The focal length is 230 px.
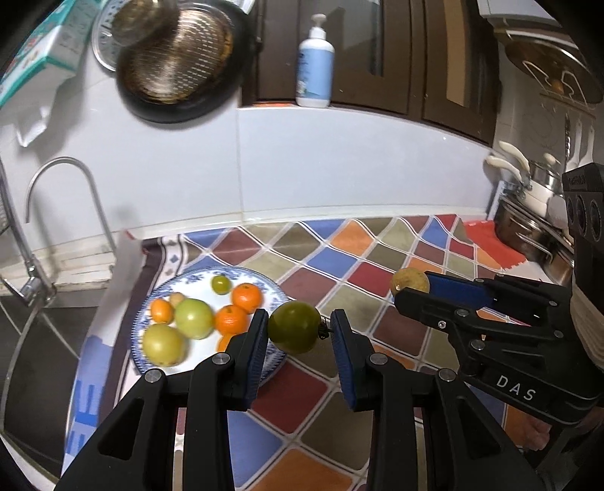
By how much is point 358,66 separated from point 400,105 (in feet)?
0.427

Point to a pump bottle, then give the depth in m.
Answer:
[315, 64], 0.281 m

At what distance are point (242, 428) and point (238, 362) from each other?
15.6 centimetres

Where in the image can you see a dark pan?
(177, 60)

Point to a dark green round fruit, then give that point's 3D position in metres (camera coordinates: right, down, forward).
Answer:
(294, 327), at (-0.002, 0.033, 0.107)

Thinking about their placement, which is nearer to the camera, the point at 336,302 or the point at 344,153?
the point at 336,302

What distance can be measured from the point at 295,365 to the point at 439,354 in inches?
7.21

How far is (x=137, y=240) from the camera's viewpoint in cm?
34.0

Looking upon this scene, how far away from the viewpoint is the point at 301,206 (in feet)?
1.397

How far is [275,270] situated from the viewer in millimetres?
368

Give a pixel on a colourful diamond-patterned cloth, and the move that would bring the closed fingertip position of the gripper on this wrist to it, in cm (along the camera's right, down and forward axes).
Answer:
(377, 272), offset (13.1, -0.9, 24.1)

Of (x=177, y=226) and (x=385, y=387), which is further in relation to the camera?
(x=177, y=226)

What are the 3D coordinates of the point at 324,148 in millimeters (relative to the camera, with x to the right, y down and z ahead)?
(44, -187, 369)

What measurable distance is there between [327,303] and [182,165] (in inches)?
12.45

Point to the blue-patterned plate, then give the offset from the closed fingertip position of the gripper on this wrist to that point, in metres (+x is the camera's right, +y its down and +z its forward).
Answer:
(270, 289), offset (-0.040, 0.010, 0.185)

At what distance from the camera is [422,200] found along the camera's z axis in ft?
1.576

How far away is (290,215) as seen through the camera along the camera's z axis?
425mm

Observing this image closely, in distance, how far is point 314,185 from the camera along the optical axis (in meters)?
0.407

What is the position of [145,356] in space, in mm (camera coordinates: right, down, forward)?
(-164, 106, 191)

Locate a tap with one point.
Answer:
(95, 194)

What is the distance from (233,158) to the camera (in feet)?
1.131

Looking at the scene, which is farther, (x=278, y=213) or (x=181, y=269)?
(x=278, y=213)

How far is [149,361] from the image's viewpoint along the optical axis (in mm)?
205
